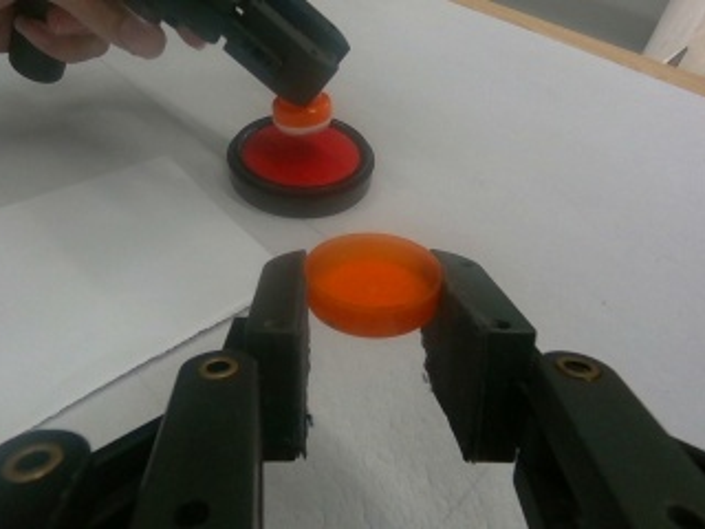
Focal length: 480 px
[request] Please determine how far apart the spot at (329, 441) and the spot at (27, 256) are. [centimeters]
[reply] 13.6 cm
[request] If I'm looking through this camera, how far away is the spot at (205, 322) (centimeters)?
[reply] 16.6 cm
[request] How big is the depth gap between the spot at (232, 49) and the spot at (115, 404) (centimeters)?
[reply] 3.5 cm
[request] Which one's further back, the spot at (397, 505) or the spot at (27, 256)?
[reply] The spot at (27, 256)
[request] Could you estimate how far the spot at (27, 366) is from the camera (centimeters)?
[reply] 14.7 cm
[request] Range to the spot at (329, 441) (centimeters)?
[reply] 14.3 cm
